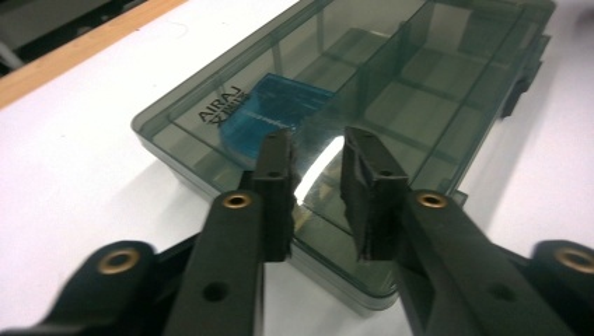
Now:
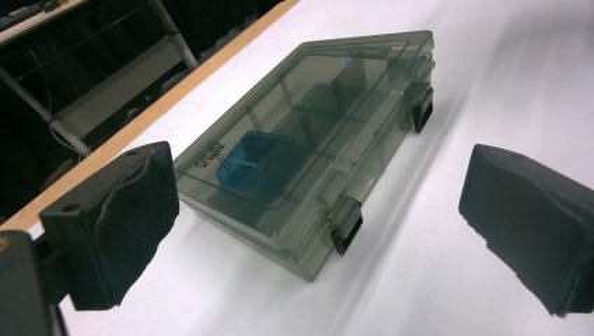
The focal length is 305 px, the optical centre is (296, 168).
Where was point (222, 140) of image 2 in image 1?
[233, 81]
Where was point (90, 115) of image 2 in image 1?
[27, 22]
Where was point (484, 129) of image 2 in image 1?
[591, 126]
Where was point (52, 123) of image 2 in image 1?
out of view
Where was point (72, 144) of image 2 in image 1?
[1, 56]
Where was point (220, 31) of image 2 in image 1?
out of view
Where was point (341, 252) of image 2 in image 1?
hidden
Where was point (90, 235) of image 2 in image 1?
on the gripper
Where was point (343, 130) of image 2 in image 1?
[397, 96]
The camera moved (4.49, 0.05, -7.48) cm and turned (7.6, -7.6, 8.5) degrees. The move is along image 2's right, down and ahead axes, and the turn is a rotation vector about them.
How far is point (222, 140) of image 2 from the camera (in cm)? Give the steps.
Match in image 1: (233, 81)
Lens distortion: small
With the camera's turn undone = (233, 81) rotated by (-7.6, 7.6, -8.5) degrees = (267, 131)
Disparity in x = 267 − 222 = 45 px
Pixels from centre = 267 − 296 = -29 px
Depth = (focal length × move right − pixels from centre × move ahead) / disparity = (305 × 4.49 − (-29) × (-7.48)) / 45 = (1369.45 − 216.92) / 45 = 1152.53 / 45 = 25.6 cm
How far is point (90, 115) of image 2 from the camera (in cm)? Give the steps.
Match in image 1: (27, 22)
Lens distortion: small
With the camera's turn undone = (27, 22) rotated by (-7.6, 7.6, -8.5) degrees = (88, 113)
Disparity in x = 88 − 90 = -2 px, too small to triangulate
Depth by eye ≈ 147.8 cm
